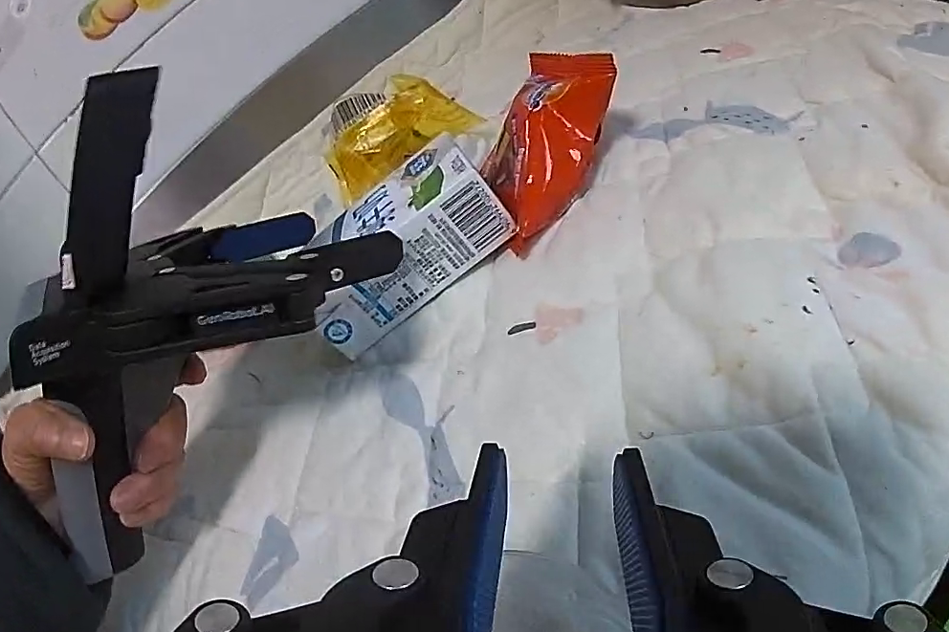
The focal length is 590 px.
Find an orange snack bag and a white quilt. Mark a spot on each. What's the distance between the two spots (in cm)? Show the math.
Orange snack bag: at (542, 157), depth ~ 27.0 cm
White quilt: at (877, 248), depth ~ 17.8 cm
Offset in the image plane ~ 12.6 cm
Depth offset = 27.0 - 17.8 = 9.2 cm
Straight-line distance = sqrt(offset in the image plane**2 + depth offset**2) = sqrt(12.6**2 + 9.2**2) = 15.6 cm
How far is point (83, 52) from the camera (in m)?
0.339
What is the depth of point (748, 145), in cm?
24.9
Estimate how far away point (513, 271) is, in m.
0.268
